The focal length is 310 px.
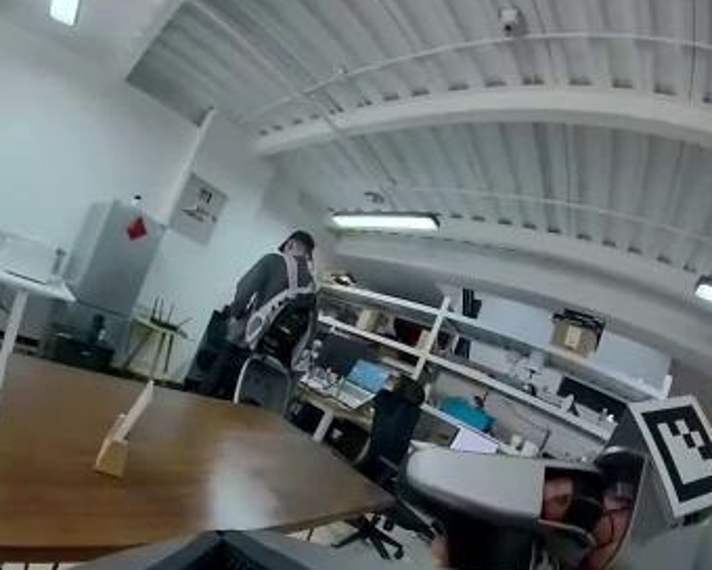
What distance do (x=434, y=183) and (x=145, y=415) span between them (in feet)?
10.831

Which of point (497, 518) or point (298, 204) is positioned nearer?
point (497, 518)

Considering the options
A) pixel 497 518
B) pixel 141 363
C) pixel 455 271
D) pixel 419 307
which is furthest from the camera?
pixel 455 271

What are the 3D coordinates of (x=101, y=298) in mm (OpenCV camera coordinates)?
(-1815, 3, 1827)

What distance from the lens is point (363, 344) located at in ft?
10.141

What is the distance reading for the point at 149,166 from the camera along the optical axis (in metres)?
2.565

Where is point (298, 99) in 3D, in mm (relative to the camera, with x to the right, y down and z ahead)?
(-387, -1625, 2717)

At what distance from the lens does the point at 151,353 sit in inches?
93.47

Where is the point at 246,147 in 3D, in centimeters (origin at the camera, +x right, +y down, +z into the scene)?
(-107.1, -153.0, 330.9)

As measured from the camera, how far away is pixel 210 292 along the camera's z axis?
10.065 feet

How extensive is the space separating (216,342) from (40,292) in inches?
83.09

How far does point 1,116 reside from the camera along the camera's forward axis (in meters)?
1.436

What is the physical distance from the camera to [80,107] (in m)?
1.989

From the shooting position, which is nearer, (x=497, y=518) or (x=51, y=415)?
(x=497, y=518)

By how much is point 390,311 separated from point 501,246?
1.427m

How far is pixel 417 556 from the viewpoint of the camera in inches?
77.86

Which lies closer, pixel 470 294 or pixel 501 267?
pixel 501 267

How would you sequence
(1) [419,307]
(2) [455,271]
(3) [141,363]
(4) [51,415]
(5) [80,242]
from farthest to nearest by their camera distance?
1. (2) [455,271]
2. (1) [419,307]
3. (3) [141,363]
4. (5) [80,242]
5. (4) [51,415]

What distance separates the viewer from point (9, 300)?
5.152 feet

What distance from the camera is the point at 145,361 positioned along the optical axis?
7.622 feet

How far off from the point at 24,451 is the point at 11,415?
0.102 metres

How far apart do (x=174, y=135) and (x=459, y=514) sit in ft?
11.642

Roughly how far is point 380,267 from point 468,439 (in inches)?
113.41
